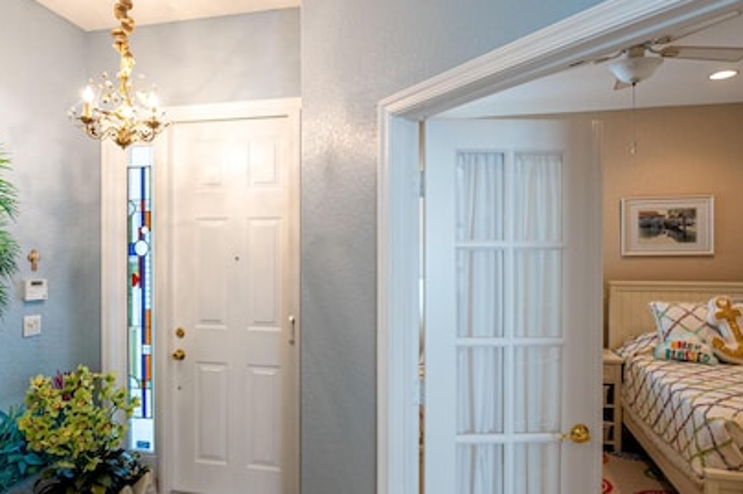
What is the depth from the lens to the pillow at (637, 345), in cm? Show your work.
Edge pixels: (616, 353), (659, 338)
Actual size across the line of sight ≈ 38.3 cm
Size in pixels = sqrt((659 - 616)^2 + (353 - 338)^2) = 46 px
Focal length ≈ 490 px
Distance = focal length * actual size / size in pixels = 490 * 38.3 / 46 = 408.0 cm
